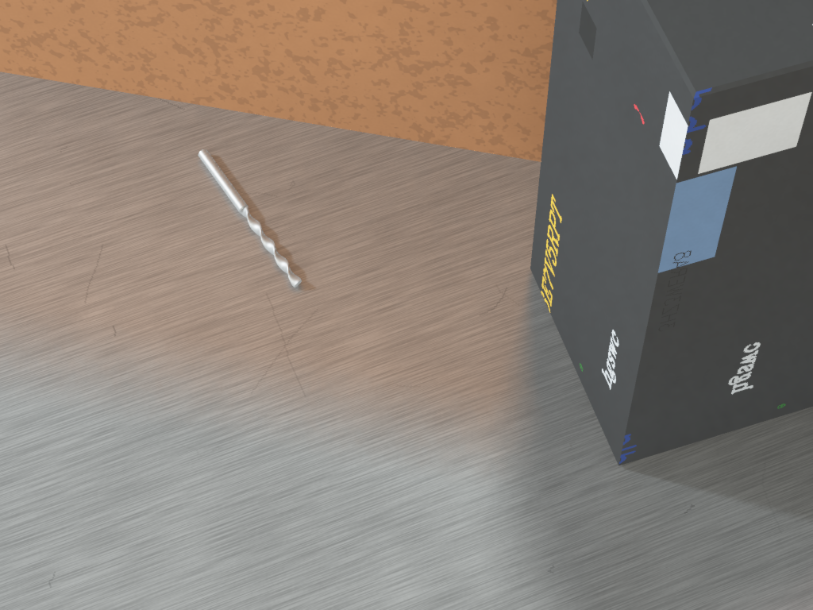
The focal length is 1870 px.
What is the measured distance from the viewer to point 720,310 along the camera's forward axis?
43.6 centimetres

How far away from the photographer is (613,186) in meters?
0.426

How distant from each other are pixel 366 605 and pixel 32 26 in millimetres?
197

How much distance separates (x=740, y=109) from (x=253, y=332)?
18.4 centimetres

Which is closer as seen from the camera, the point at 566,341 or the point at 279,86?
the point at 566,341

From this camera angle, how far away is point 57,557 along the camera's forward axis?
47.5 cm

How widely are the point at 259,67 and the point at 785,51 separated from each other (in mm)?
204

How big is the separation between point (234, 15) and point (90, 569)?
15.6cm

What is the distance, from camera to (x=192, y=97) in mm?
552

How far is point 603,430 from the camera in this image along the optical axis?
49.3 cm

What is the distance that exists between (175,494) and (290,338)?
55 mm

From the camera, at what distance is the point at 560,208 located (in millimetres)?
474

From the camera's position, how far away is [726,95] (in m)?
0.363

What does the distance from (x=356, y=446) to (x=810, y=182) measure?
5.88 inches

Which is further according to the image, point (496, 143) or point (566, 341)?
point (496, 143)

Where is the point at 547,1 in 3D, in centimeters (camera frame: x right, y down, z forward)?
(3.7, -7.9, 48.6)

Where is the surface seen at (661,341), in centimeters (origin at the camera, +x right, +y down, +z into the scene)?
(6.0, 0.8, 43.9)

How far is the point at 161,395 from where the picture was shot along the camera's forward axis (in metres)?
0.501

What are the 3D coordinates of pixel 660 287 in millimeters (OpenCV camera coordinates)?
(56, -4, 417)

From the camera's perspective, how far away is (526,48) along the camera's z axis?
50.3cm
